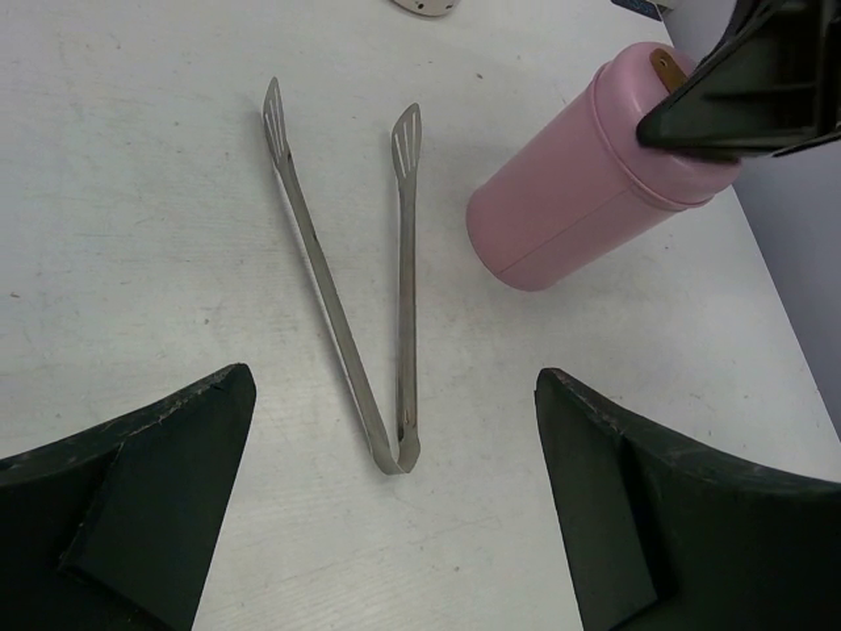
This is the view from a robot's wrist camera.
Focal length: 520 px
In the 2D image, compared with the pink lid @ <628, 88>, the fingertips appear lower.
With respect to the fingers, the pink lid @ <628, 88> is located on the right.
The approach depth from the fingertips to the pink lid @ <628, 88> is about 8 inches.
